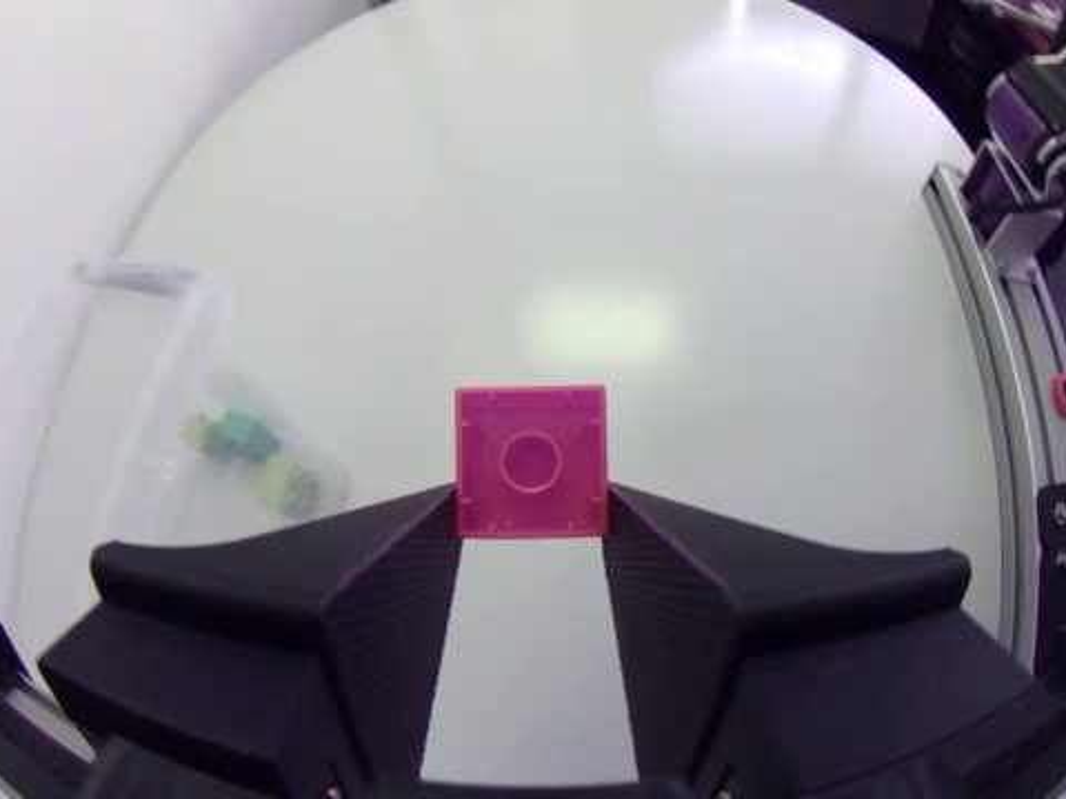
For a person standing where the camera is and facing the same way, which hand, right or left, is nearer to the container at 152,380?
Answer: Left
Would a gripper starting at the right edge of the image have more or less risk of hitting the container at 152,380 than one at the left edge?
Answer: Less
